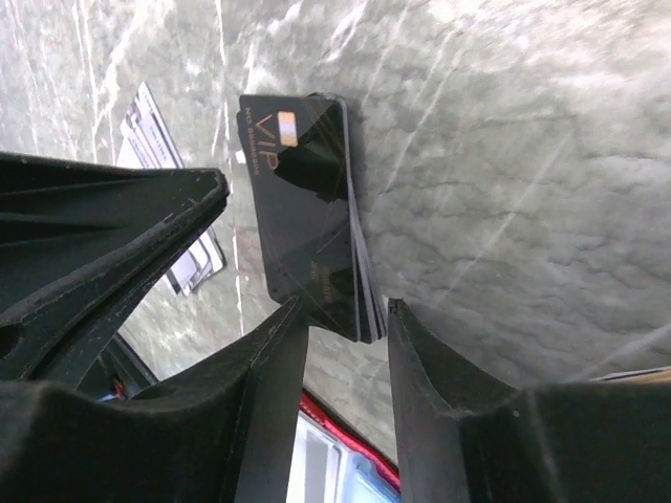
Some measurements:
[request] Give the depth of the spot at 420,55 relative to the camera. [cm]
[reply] It's about 11.3 cm away.
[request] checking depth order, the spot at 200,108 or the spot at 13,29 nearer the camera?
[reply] The spot at 200,108 is the nearer one.
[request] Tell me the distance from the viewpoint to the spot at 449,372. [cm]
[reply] Somewhere near 8.4 cm.
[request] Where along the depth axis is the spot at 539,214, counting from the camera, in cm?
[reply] Somewhere near 10.4 cm.
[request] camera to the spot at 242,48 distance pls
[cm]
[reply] 16.4 cm from the camera.
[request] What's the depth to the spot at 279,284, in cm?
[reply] The camera is 19.4 cm from the spot at 279,284.
